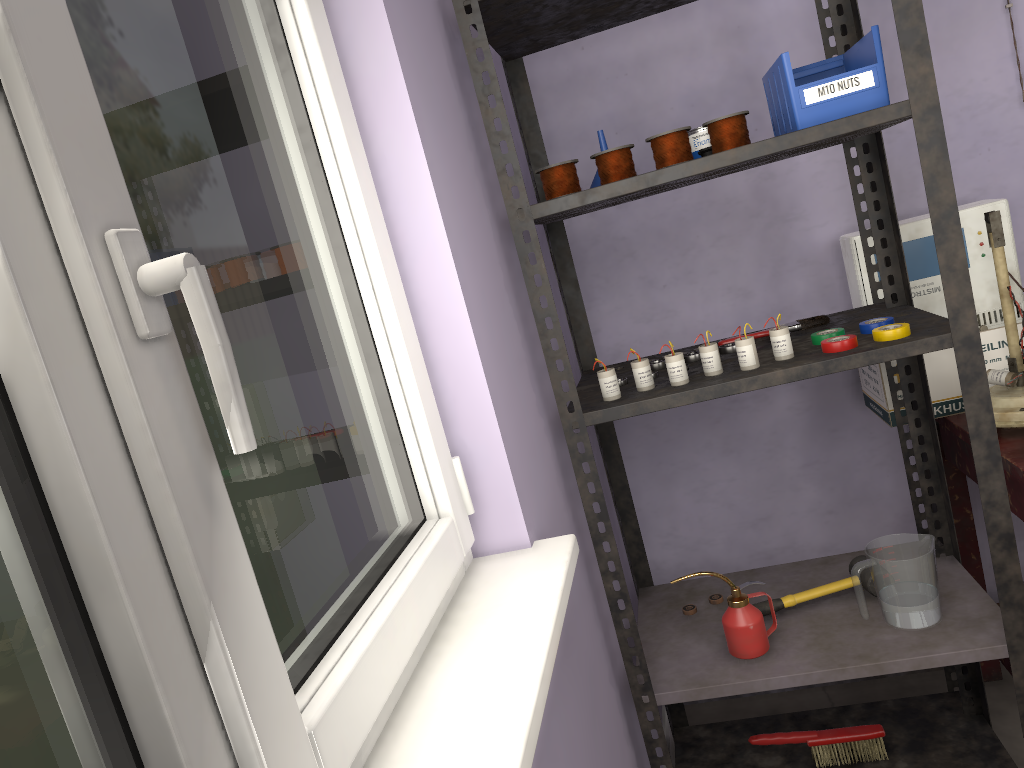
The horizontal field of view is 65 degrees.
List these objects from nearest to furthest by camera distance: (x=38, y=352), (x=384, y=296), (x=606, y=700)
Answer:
(x=38, y=352) < (x=384, y=296) < (x=606, y=700)

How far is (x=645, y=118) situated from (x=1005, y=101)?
2.691 feet

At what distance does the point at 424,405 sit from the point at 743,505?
1381 millimetres

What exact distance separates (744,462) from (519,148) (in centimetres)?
99.5

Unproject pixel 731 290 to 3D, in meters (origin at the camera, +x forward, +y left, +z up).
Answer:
(2.039, -0.558, 0.238)

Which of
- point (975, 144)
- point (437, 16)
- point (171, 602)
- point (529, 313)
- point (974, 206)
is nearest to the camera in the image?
point (171, 602)

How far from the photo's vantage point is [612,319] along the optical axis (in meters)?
2.105

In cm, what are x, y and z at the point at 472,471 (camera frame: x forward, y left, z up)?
(111.2, 5.5, -12.1)

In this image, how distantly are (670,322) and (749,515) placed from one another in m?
0.562

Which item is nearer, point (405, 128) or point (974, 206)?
point (405, 128)

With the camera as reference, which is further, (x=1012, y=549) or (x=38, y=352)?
(x=1012, y=549)

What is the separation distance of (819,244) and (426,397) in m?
1.344

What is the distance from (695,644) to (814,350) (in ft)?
2.111

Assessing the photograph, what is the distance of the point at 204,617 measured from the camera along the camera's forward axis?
0.513 m

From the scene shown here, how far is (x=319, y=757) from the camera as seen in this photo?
597 millimetres

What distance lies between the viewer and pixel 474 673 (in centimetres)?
81.4

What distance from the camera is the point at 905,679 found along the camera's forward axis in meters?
2.142

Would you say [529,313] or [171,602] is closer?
[171,602]

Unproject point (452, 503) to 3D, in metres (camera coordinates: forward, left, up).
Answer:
(1.028, 0.076, -0.153)

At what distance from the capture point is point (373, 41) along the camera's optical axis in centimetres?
102.0

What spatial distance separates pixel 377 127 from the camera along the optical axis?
104.1 centimetres

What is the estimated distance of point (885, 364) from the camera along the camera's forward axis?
174.9 cm

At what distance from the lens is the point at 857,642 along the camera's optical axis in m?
1.485
